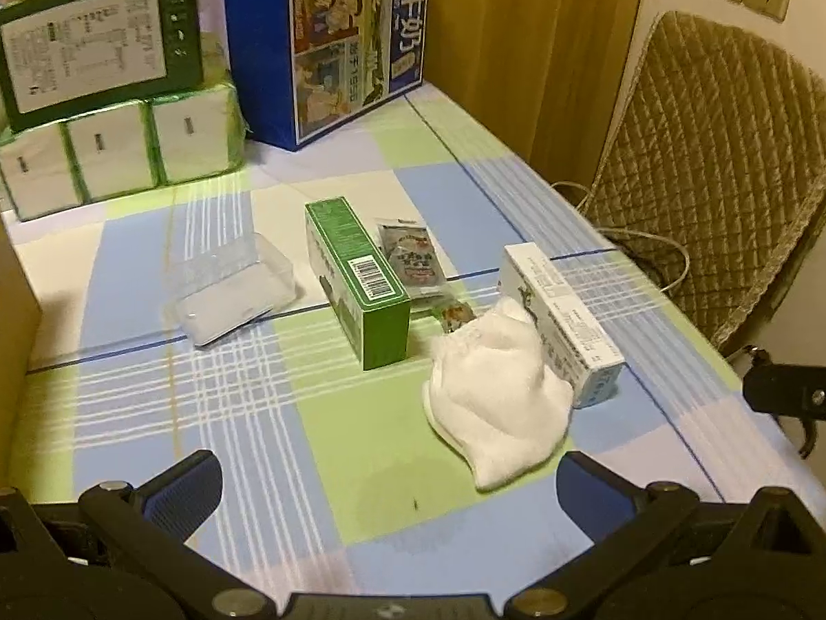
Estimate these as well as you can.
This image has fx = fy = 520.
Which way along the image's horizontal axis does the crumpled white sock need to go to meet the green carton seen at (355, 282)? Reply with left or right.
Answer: left
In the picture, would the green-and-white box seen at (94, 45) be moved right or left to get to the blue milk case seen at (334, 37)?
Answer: right
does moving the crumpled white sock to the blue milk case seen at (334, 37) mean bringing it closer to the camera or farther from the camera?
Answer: farther
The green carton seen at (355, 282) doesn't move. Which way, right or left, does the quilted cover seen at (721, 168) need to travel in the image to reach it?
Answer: left
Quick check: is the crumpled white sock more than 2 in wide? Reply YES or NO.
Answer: YES
